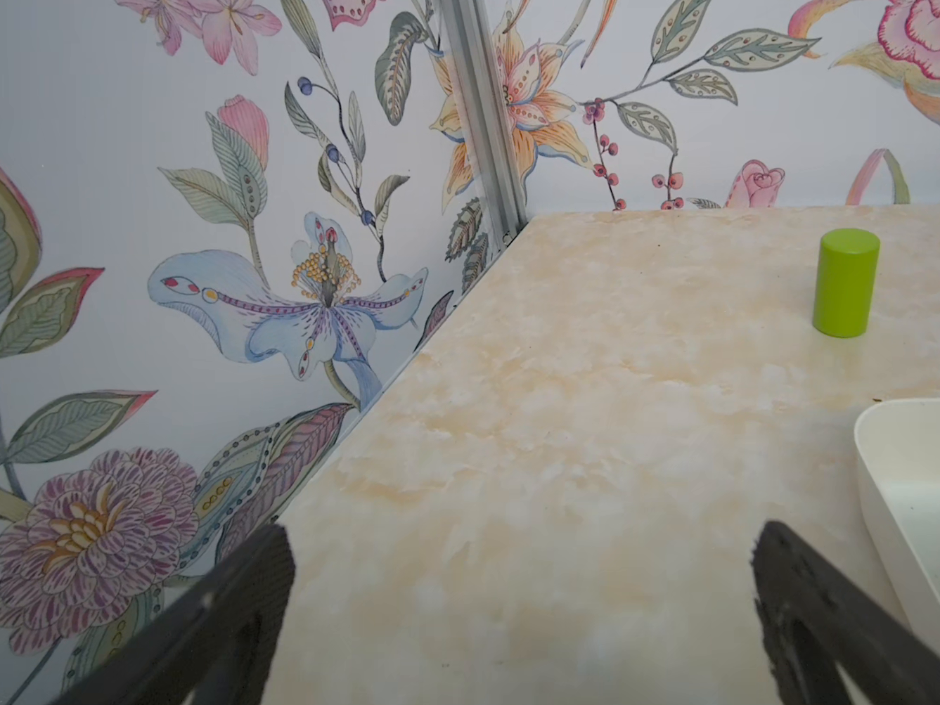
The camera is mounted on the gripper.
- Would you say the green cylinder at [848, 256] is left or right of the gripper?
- I'm going with right.
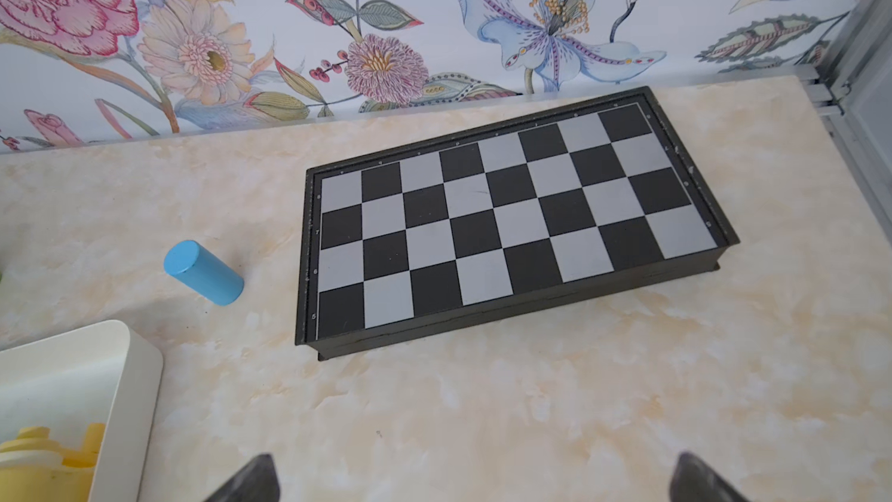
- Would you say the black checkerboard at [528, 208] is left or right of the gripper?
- I'm going with right.
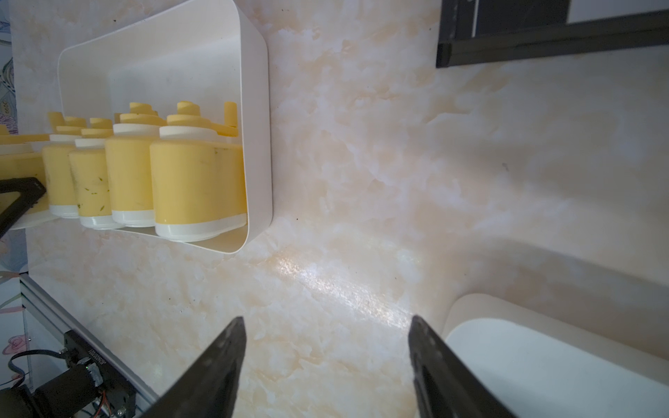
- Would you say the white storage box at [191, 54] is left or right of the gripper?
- I'm going with left.
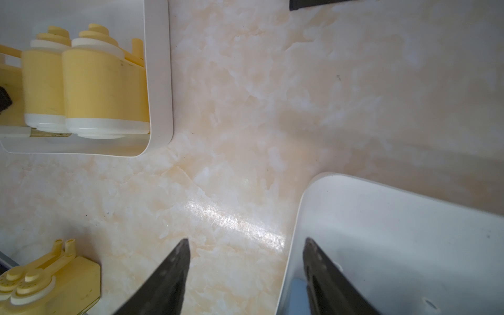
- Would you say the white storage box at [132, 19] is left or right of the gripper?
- I'm going with left.
